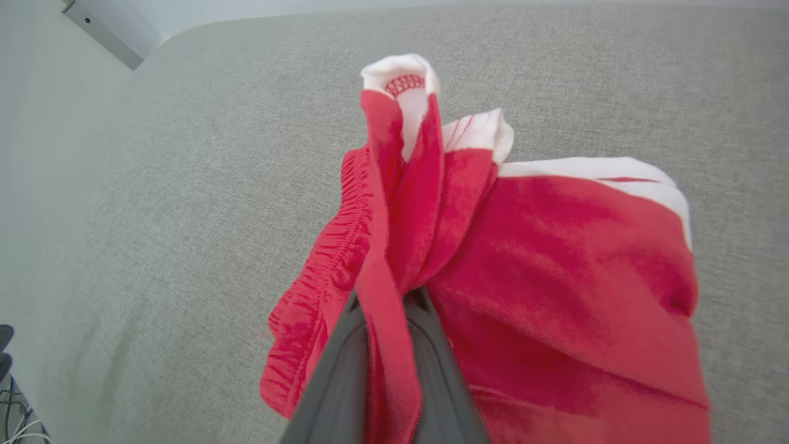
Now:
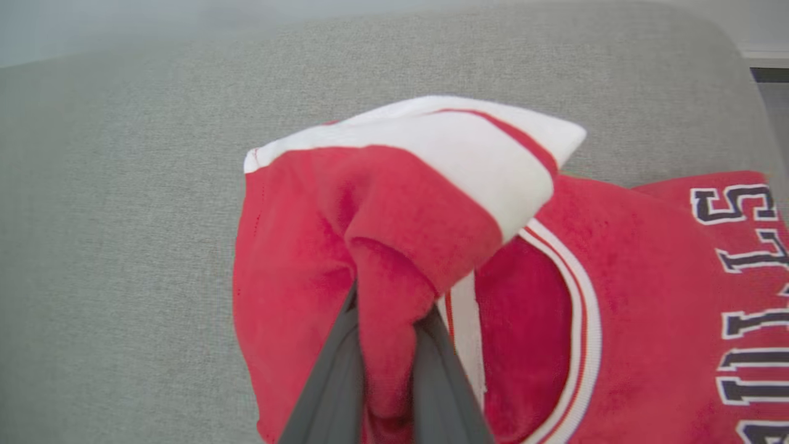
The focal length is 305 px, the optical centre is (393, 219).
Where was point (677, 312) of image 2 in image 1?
out of view
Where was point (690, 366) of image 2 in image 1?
out of view
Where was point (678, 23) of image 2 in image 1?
out of view
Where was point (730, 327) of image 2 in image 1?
out of view
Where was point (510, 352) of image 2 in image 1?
out of view
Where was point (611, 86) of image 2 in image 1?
out of view
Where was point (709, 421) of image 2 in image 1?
out of view
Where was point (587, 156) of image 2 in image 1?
out of view
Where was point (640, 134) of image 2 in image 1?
out of view
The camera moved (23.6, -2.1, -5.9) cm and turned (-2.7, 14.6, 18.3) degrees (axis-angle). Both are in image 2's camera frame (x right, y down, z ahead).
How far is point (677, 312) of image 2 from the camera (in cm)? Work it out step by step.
In image 1: out of view, so can't triangulate
Depth ≈ 13.6 cm
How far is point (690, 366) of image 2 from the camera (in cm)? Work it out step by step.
In image 1: out of view, so can't triangulate
Depth ≈ 13.3 cm
